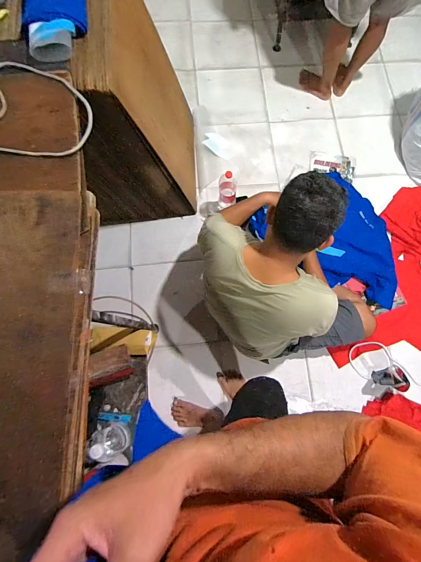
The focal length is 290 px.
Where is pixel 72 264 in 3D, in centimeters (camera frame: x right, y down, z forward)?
(-28.6, -4.0, 64.4)

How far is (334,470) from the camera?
289mm

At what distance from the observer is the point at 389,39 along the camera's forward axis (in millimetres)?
1654

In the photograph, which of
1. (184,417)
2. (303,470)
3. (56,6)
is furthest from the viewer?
(184,417)

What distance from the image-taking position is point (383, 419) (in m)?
0.291

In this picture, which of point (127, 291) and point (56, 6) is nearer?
point (56, 6)

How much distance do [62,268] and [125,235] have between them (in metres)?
0.882

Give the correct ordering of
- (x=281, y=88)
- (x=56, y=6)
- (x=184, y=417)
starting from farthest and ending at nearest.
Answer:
(x=281, y=88) > (x=184, y=417) > (x=56, y=6)

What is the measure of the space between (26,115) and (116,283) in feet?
2.732

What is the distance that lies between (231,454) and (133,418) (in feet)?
3.302

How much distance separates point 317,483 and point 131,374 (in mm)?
982

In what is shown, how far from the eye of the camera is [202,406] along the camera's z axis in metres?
1.313

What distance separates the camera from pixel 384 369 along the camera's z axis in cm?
127.7

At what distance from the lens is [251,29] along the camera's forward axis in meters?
1.759

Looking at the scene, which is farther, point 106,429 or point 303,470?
point 106,429

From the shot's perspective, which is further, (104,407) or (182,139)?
(182,139)

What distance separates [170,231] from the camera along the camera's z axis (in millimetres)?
1528

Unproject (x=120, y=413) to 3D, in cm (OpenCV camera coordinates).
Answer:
(-32.9, 49.3, 116.5)

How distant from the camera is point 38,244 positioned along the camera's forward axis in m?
0.653

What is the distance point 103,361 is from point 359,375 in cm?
111.3

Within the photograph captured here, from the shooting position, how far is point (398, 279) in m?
1.375

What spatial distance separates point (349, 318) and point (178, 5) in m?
2.261

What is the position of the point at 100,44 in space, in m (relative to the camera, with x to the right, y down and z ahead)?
(-0.287, -0.632, 0.761)
